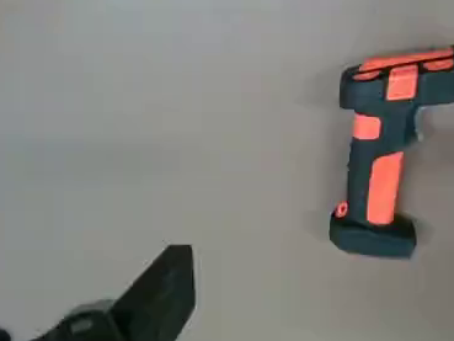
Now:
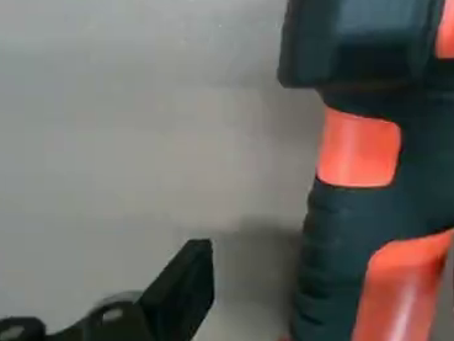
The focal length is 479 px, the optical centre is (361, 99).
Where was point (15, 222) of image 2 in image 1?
[233, 165]
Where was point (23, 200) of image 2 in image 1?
[236, 156]
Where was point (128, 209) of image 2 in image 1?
[279, 157]
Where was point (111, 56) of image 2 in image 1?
[269, 96]
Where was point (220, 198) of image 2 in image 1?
[316, 150]
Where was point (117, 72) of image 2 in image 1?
[272, 102]
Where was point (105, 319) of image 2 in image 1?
on the gripper
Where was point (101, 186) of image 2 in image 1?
[268, 148]
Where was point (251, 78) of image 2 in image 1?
[326, 102]
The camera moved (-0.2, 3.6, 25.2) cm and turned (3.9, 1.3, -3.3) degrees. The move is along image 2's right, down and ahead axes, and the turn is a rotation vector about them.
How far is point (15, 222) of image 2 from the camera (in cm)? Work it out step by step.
Same point in image 1: (233, 165)
Lens distortion: too large to triangulate
Estimated depth ≈ 17.3 cm
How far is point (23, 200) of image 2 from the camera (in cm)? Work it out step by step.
Same point in image 1: (236, 156)
Lens distortion: small
Without the rotation = (236, 156) rotated by (-3.9, -1.3, 3.3) degrees = (219, 182)
Disparity in x = 219 - 23 = 196 px
Pixels from centre = 219 - 361 = -142 px
Depth = (focal length * move right - pixels from centre * move ahead) / disparity = (479 * (-0.2) - (-142) * 25.2) / 196 = (-95.8 - (-3578.4)) / 196 = 3482.6 / 196 = 17.8 cm
